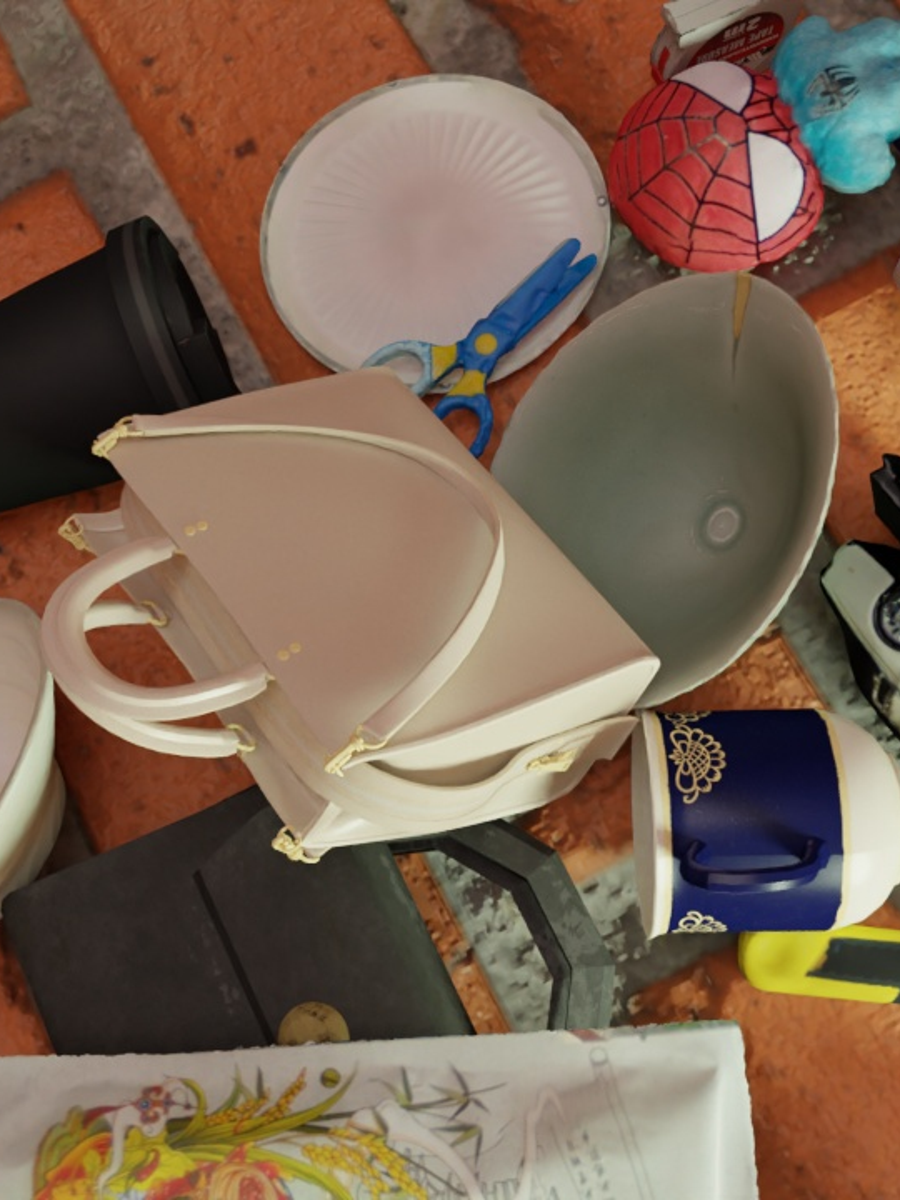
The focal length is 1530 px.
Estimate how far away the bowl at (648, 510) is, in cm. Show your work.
Edges: (582, 330), (767, 629)
Physical span ≈ 13.9 cm
Span in the image = √((767 - 582)² + (629 - 330)²) = 352 px
Distance = focal length × physical span / span in the image = 1530 × 13.9 / 352 = 60.4 cm
